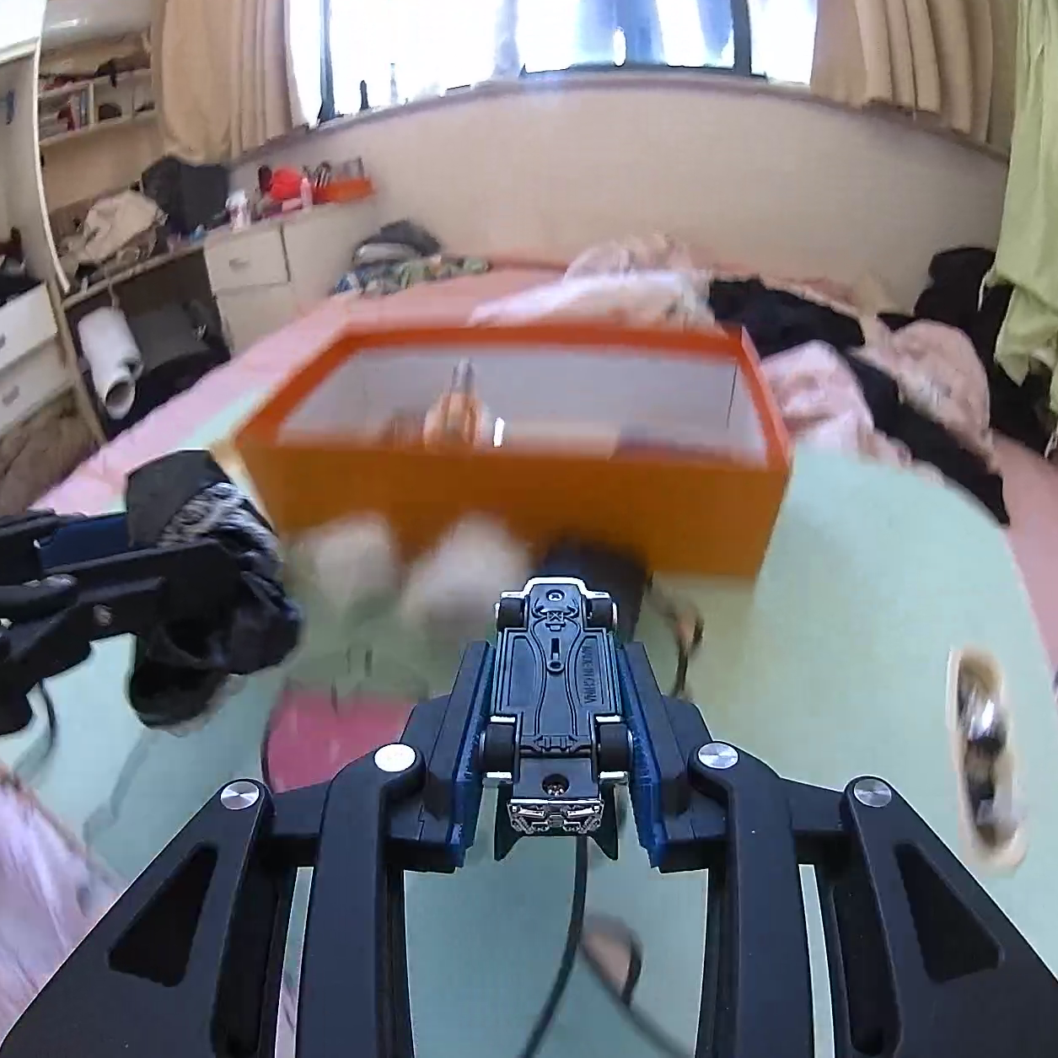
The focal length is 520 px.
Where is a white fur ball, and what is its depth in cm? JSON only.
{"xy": [452, 588], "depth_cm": 17.7}
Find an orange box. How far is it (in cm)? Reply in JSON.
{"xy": [690, 496], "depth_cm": 18.9}
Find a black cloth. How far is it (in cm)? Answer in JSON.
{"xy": [213, 507], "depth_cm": 14.7}
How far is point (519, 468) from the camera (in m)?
0.19
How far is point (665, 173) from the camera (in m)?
1.07
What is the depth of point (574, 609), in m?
0.12
